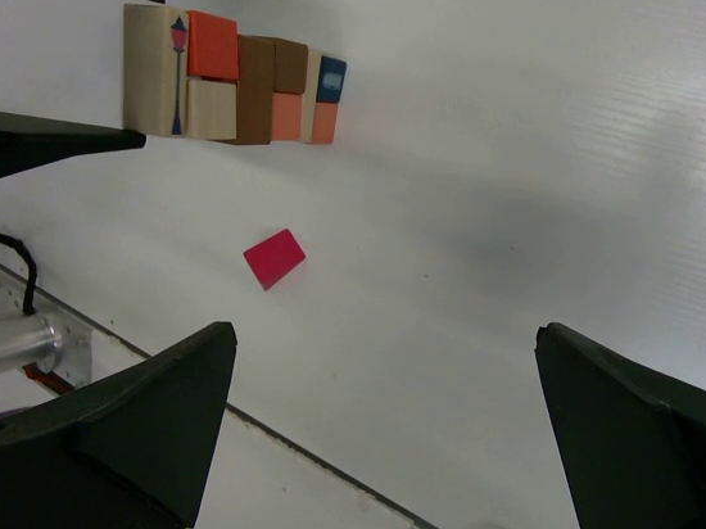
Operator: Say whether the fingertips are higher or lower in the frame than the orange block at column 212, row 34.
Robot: In the frame, the fingertips appear lower than the orange block at column 212, row 34.
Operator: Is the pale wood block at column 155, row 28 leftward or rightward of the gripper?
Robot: Confirmed: left.
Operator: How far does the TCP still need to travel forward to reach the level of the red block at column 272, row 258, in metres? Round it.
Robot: About 0.18 metres along the axis.
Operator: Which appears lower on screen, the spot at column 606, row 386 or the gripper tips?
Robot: The spot at column 606, row 386 is lower in the image.
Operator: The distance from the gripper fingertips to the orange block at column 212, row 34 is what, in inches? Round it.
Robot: approx 8 inches
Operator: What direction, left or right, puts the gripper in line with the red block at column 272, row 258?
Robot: Confirmed: left.
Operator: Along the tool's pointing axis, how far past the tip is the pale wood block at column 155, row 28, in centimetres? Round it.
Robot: The pale wood block at column 155, row 28: 15 centimetres.
